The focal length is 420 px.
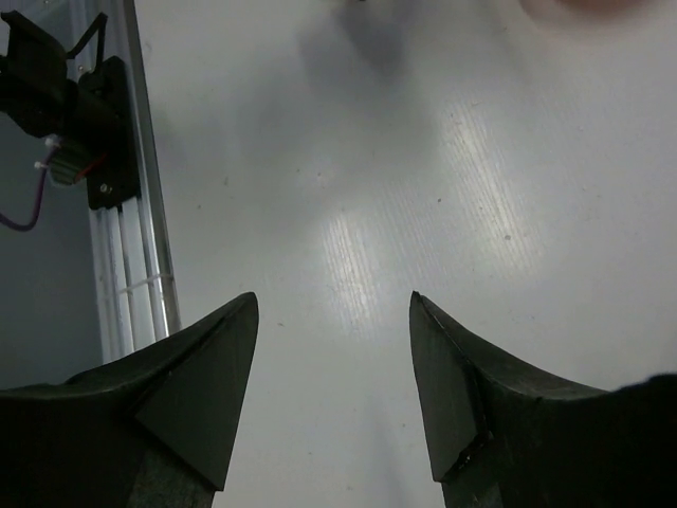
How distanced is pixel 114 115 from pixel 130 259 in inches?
6.94

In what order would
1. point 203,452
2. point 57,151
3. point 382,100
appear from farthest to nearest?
point 57,151, point 382,100, point 203,452

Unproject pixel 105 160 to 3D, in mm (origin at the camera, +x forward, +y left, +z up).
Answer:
(495, 290, 110)

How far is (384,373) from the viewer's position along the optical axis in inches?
13.39

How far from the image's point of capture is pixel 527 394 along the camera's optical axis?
61 mm

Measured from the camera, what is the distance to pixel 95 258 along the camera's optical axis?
480 millimetres

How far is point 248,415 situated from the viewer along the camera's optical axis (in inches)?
14.80

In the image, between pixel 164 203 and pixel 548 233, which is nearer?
pixel 548 233

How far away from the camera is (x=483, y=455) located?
0.221ft

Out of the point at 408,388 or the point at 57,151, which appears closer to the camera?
the point at 408,388

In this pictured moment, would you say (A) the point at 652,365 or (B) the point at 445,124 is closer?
(A) the point at 652,365

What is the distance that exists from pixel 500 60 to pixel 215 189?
30.3cm

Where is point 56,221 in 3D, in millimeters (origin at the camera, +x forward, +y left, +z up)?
(520, 366, 38)

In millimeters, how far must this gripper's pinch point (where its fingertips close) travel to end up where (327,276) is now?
227

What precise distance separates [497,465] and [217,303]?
380 millimetres

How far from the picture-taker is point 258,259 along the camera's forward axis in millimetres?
405

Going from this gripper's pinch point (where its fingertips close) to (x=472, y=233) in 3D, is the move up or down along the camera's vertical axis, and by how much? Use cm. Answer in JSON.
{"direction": "up", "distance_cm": 3.3}

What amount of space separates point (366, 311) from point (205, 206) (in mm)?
212

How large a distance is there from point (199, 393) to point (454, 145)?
0.318 metres

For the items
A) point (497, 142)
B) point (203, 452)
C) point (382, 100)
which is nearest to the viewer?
point (203, 452)

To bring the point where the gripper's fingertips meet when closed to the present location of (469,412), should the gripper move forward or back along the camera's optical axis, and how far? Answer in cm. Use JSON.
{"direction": "back", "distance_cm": 7.5}

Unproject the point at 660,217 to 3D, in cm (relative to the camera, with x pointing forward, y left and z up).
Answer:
(29.4, -22.4, 2.4)

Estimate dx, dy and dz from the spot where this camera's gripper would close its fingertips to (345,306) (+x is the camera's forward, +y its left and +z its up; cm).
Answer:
(21.5, -0.4, -2.9)

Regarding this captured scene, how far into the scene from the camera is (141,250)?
1.504ft

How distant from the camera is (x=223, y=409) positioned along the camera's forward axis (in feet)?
0.364

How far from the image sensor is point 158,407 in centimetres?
7.4
